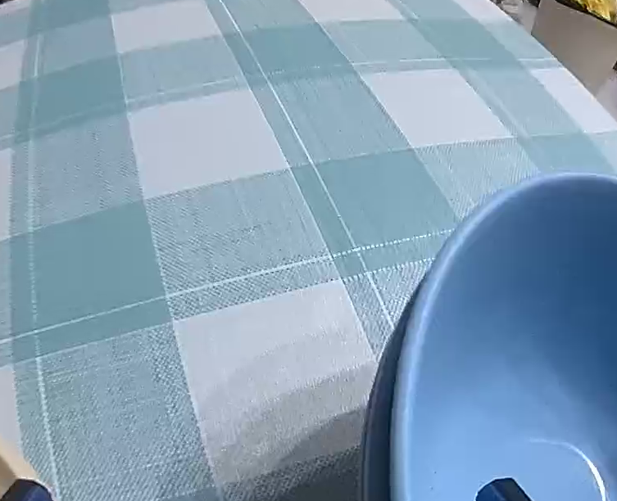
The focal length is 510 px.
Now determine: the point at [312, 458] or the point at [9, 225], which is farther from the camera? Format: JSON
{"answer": "point at [9, 225]"}
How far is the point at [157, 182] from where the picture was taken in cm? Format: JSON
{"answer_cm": 25.1}
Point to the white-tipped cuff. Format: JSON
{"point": null}
